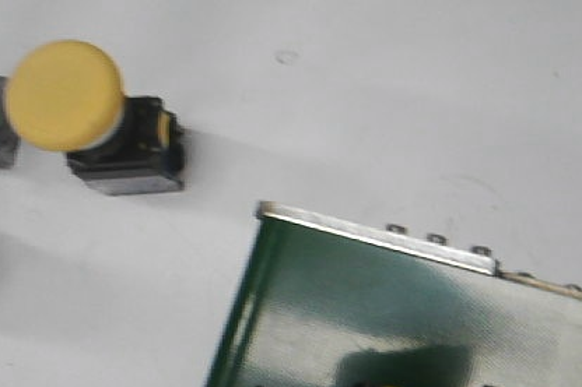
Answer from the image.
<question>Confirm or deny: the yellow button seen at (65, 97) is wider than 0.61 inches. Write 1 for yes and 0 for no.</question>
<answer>1</answer>
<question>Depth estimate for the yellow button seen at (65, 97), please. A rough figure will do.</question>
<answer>Around 9 inches.</answer>
